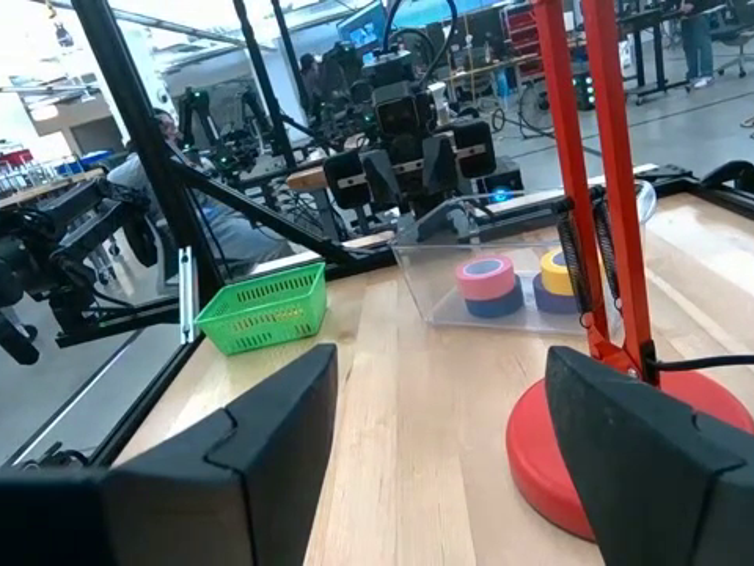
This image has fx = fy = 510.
Input: Operator check: the pink tape roll located at [486, 275] left or right of TCP?
Output: right
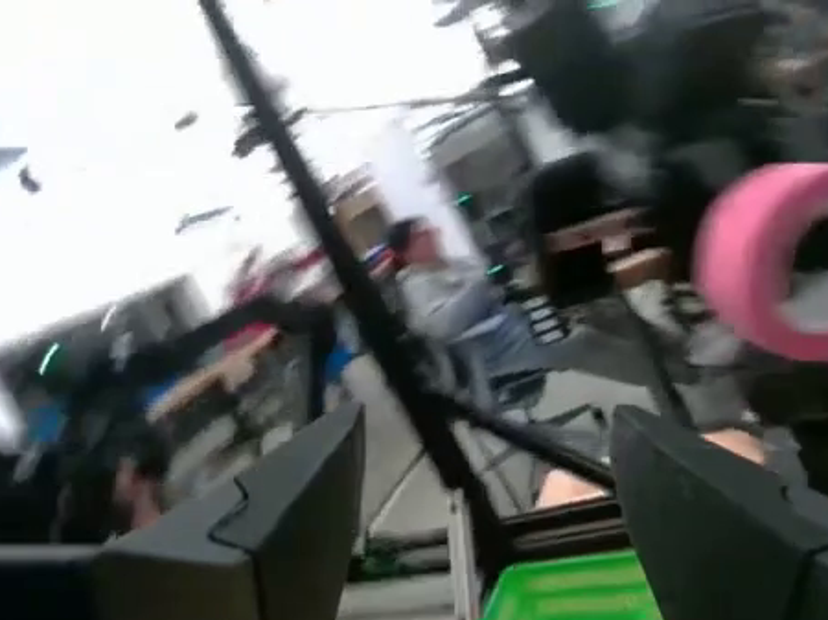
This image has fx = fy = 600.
Input: Operator check: the pink tape roll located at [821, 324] left or right of TCP?
Output: right
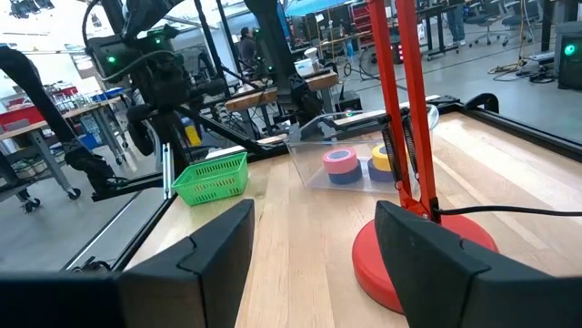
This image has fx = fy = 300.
Input: Operator check: the pink tape roll located at [340, 159] left or right of TCP?
Output: right
